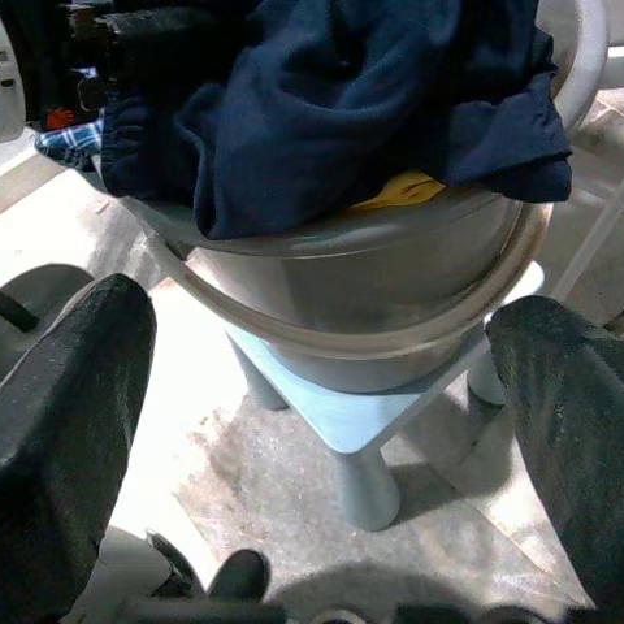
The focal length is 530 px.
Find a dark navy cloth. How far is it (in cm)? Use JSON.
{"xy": [349, 94], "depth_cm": 19.3}
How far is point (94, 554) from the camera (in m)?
0.074
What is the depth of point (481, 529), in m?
0.682
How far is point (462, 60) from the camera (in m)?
0.203
